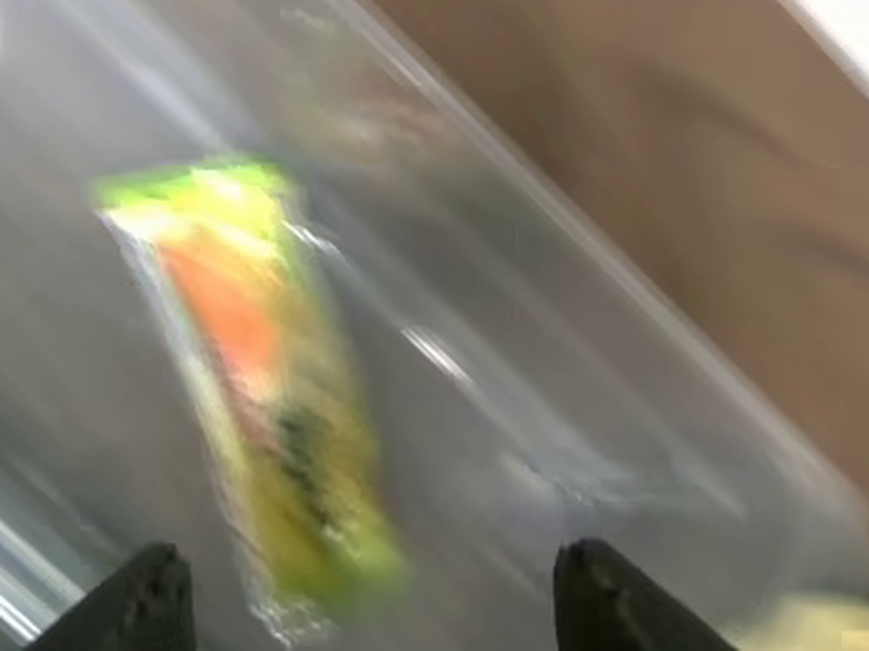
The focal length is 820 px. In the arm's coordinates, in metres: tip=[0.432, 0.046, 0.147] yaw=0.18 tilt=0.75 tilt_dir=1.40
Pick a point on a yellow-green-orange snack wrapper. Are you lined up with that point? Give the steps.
Yellow-green-orange snack wrapper: pixel (201, 219)
Where the gripper would land if lowered vertically: (197, 530)
Gap right in the image ≈ -0.006 m
Gap up in the image ≈ 0.092 m
Image right, in the arm's axes = (cos(yaw), sin(yaw)) = (cos(0.18), sin(0.18)) = (0.984, 0.179)
Image up, in the arm's axes = (-sin(yaw), cos(yaw)) = (-0.179, 0.984)
Move = gap right × image right + gap up × image up = -0.006 × (0.984, 0.179) + 0.092 × (-0.179, 0.984) = (-0.022, 0.089) m
Target = tip + move = (0.432, 0.046) + (-0.022, 0.089) = (0.410, 0.135) m
Length of the move = √((-0.022)² + 0.089²) = 0.092 m
Lined up (within 0.02 m)? 0.092 ≥ 0.02, so no
